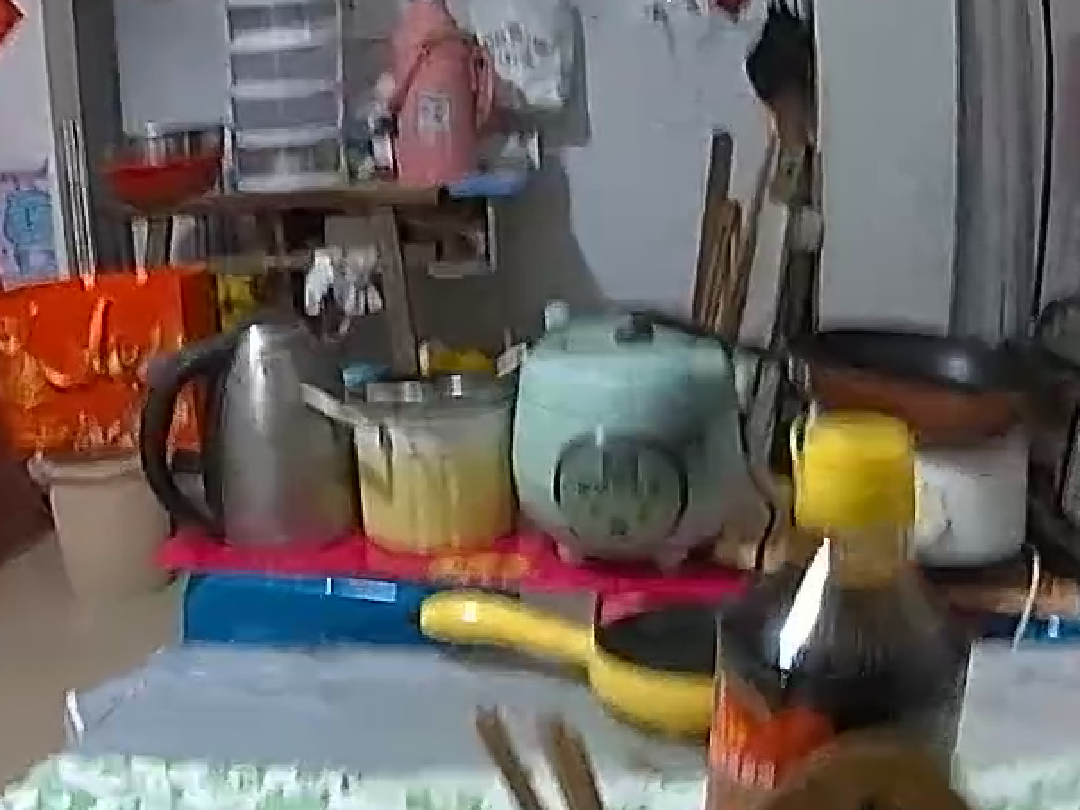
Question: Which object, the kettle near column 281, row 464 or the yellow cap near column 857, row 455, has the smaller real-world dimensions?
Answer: yellow cap

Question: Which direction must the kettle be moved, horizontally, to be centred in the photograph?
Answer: right

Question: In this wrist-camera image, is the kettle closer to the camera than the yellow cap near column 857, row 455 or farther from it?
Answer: farther

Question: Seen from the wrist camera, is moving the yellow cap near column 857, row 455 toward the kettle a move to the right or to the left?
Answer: left

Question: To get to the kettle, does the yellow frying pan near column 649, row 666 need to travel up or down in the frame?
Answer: up

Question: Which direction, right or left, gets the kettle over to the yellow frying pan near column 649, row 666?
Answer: right

